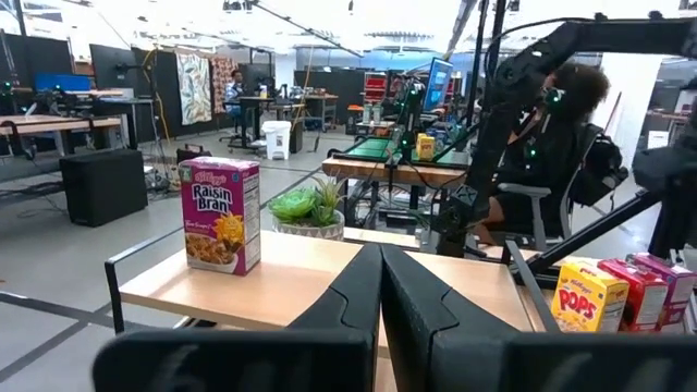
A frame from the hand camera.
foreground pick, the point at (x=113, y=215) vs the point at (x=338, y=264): the point at (x=338, y=264)
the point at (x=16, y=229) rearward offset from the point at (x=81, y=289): 0.69m
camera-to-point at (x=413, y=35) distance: 4.55m
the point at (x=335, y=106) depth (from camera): 4.93m
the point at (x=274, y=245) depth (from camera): 0.48m
